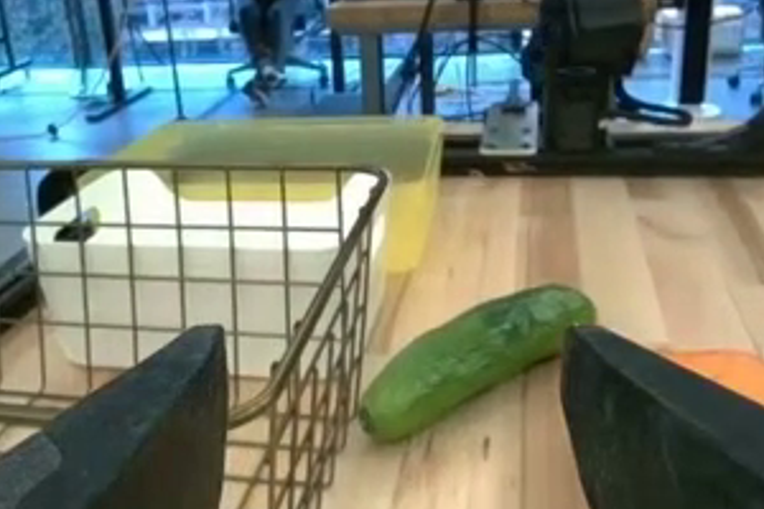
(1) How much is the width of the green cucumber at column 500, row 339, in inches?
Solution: 1.5 inches
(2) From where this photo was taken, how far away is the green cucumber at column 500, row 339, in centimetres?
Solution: 41.6 centimetres
